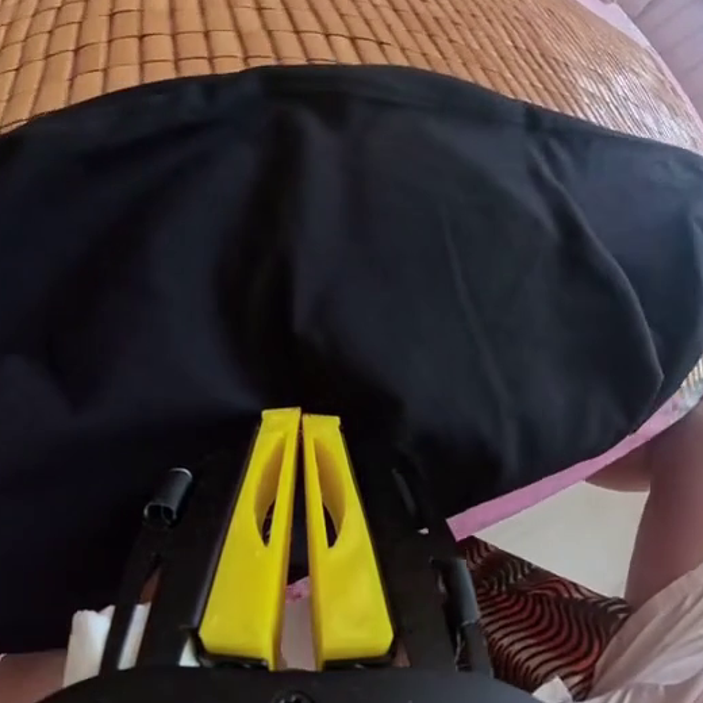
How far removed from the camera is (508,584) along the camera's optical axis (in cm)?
40.6

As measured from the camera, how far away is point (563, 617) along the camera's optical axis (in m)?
0.32

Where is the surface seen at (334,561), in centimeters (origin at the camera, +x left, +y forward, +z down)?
(0.3, 7.0, 4.2)

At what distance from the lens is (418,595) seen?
63 millimetres

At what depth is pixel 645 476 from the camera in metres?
0.45

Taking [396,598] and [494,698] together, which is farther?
[396,598]

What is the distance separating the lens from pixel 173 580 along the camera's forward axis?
0.192 ft

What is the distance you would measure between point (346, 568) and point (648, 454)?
0.59 meters

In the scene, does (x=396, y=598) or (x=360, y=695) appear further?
(x=396, y=598)

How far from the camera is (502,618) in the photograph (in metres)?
0.36

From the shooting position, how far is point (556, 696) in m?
0.22

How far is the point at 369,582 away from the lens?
6.5 centimetres

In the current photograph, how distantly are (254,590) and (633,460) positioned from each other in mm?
615

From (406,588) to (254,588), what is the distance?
0.03m

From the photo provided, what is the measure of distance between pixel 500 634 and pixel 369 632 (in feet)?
1.39

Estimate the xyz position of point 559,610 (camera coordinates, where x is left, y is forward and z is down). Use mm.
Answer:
(-242, 326, 274)

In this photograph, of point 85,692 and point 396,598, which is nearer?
point 85,692

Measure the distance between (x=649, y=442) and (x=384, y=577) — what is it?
57.8cm

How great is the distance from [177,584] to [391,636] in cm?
4.1

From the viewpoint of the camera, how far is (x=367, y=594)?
0.06 meters

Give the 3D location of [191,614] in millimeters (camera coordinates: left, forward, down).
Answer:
(28, 53, 46)
